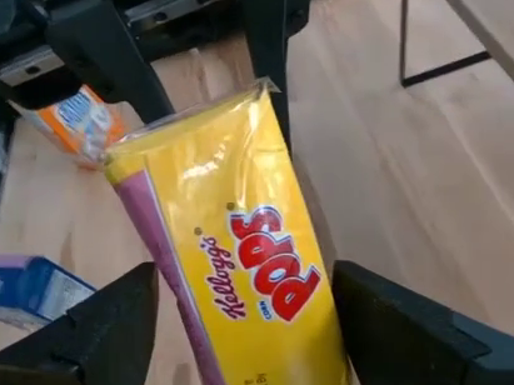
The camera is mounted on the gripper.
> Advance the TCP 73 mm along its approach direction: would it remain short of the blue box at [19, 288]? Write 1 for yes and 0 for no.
1
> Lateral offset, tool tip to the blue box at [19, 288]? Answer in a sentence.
The TCP must translate sideways to align with the blue box at [19, 288], by 152 mm left.
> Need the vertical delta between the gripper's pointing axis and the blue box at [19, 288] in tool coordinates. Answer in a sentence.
Seen from the wrist camera, the blue box at [19, 288] sits off the gripper axis vertically, at 103 mm down.
